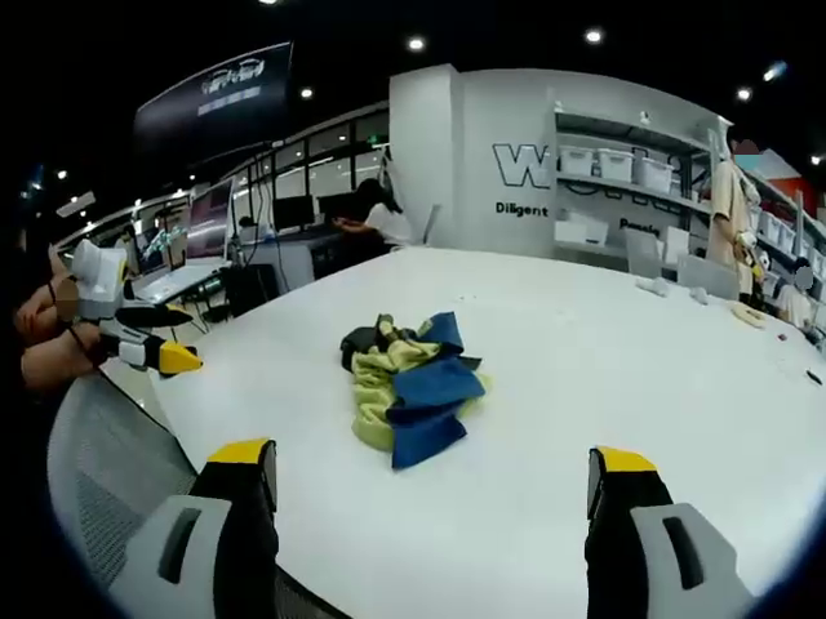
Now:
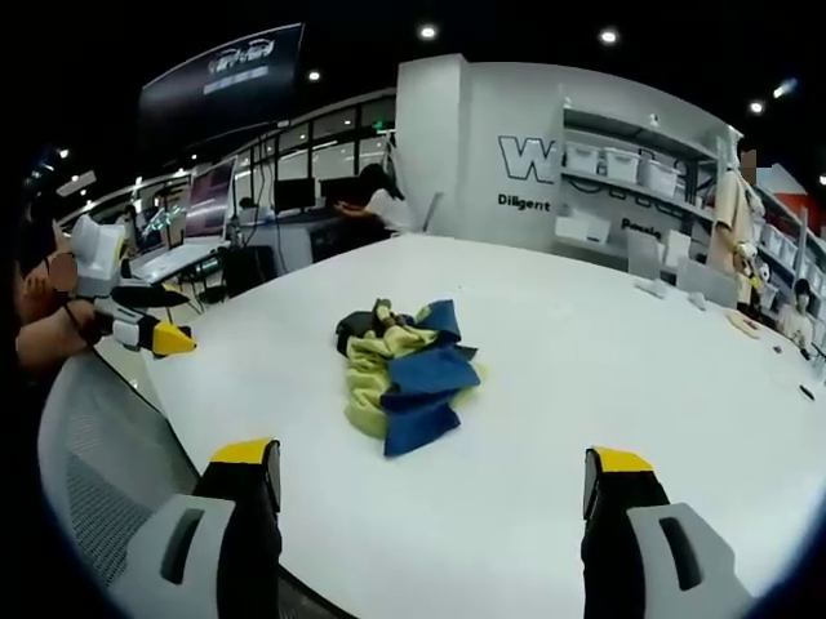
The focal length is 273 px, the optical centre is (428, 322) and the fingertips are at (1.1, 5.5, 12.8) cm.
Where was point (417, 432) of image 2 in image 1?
[424, 444]
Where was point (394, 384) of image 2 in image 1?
[399, 398]
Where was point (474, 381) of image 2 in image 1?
[479, 391]
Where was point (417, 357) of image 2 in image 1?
[421, 370]
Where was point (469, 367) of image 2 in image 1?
[473, 377]
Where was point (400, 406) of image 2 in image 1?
[406, 419]
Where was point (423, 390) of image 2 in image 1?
[428, 402]
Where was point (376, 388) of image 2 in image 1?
[381, 403]
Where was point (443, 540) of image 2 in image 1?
[451, 547]
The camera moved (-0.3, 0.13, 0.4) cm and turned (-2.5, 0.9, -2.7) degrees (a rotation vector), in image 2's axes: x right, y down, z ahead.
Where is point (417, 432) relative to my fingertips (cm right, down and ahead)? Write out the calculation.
In image 1: (424, 444)
Lens distortion: small
Corrected for the turn = (424, 444) rotated by (2.5, -0.9, 2.7) degrees = (414, 430)
Parallax in x = 414 − 417 = -3 px, too small to triangulate
Depth ≈ 24.2 cm
Right of the camera ≈ -1.0 cm
Down from the camera ≈ 10.3 cm
From the fingertips = (right, down, depth) − fingertips = (-1.0, 10.3, 24.2) − (1.1, 5.5, 12.8) = (-2.1, 4.8, 11.4) cm
Is that point where the fingertips would close? no
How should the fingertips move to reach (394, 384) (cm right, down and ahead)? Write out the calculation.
In image 1: (399, 398)
Lens distortion: small
Corrected for the turn = (399, 398) rotated by (2.5, -0.9, 2.7) degrees = (392, 384)
Parallax in x = 392 − 394 = -2 px, too small to triangulate
Depth ≈ 24.9 cm
Right of the camera ≈ -3.2 cm
Down from the camera ≈ 5.8 cm
From the fingertips = (right, down, depth) − fingertips = (-3.2, 5.8, 24.9) − (1.1, 5.5, 12.8) = (-4.3, 0.3, 12.1) cm
Is that point where the fingertips would close? no
